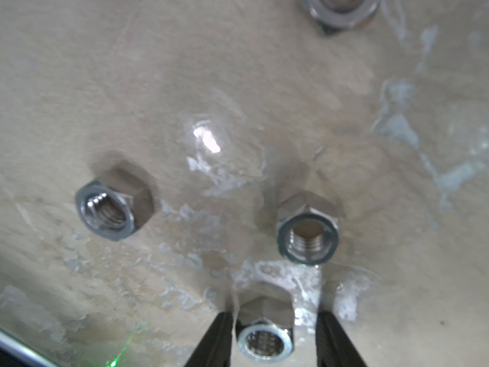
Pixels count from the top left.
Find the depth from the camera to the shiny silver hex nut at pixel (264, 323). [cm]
Maybe 7.9 centimetres.
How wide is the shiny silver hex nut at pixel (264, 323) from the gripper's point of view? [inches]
The shiny silver hex nut at pixel (264, 323): about 0.8 inches.
